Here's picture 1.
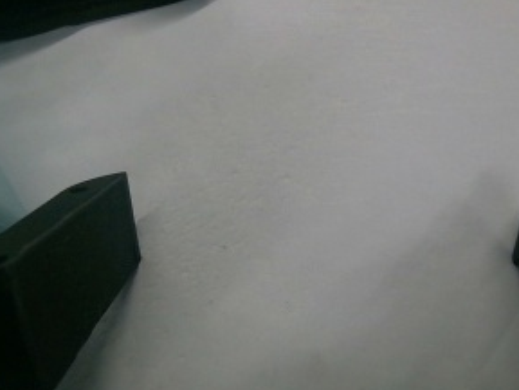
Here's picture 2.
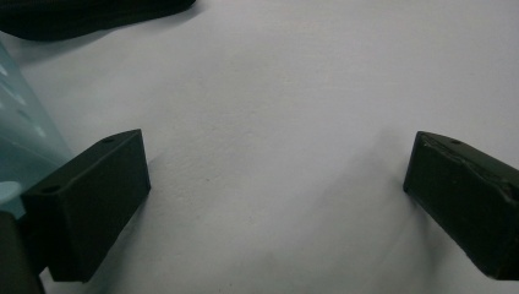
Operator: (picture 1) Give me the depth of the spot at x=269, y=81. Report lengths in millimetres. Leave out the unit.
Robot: 119
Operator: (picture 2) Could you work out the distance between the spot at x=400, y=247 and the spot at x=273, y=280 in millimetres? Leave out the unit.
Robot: 45
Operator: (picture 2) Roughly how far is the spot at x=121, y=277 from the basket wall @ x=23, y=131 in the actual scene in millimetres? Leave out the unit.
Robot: 52
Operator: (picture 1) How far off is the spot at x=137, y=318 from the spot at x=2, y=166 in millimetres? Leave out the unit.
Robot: 58
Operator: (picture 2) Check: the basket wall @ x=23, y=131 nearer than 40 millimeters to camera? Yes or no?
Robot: No
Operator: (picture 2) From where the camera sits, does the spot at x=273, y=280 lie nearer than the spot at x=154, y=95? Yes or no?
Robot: Yes
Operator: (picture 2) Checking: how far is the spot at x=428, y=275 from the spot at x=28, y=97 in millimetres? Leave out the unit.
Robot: 154
